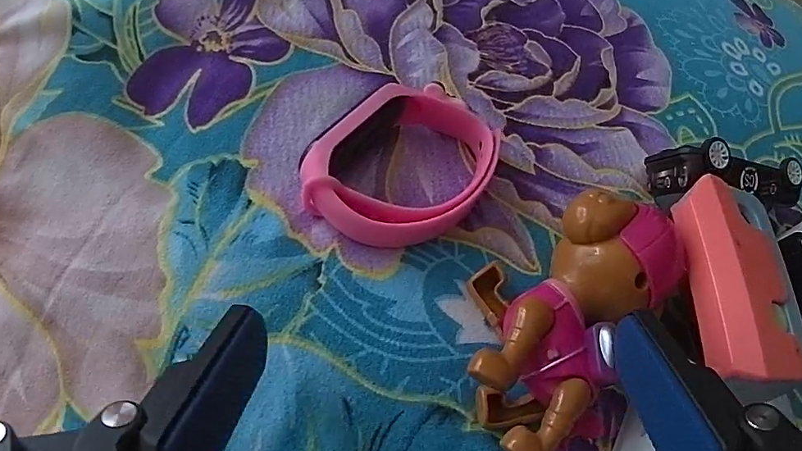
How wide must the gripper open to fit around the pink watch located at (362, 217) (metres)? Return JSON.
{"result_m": 0.048}
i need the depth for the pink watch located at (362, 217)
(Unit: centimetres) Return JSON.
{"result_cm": 14.0}
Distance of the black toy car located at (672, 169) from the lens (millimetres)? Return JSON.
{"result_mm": 165}
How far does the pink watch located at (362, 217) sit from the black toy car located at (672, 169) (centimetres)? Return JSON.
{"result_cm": 10.8}
